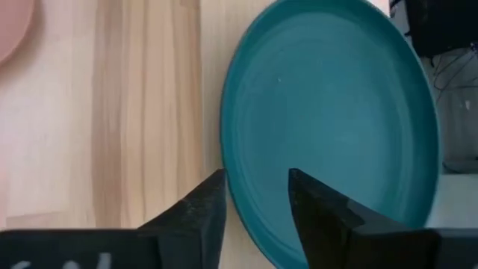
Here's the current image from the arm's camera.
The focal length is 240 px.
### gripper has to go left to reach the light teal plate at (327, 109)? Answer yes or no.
No

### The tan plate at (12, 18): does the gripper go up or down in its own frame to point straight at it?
You'd move up.

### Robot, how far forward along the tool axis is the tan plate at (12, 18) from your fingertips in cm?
15.6 cm along the approach axis.

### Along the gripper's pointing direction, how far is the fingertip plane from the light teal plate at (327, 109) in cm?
7.8 cm from the fingertips.

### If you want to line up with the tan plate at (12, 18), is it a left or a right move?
Confirmed: left.

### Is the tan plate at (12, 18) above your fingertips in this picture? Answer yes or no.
Yes.

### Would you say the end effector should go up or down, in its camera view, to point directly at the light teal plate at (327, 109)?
The answer is up.

